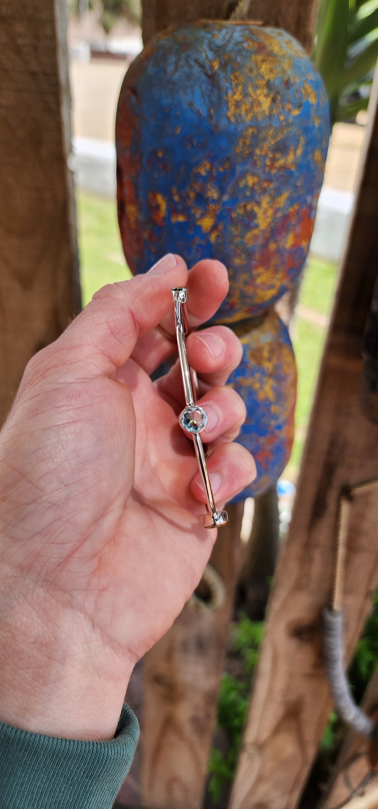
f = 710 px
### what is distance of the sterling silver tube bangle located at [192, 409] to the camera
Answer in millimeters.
190 mm

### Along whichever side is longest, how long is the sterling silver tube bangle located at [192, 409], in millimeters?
65 mm

